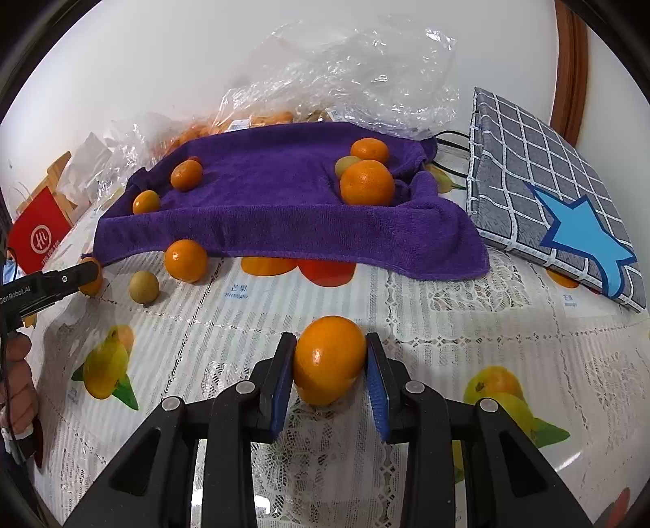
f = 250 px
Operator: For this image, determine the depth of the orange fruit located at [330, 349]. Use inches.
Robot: 3.9in
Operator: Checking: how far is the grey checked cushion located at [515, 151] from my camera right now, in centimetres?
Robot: 21.5cm
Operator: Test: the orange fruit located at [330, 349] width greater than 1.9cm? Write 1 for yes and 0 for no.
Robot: 1
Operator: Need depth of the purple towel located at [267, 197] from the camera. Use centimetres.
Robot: 22.2cm
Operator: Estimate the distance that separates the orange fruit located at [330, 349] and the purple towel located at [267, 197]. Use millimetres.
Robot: 171mm
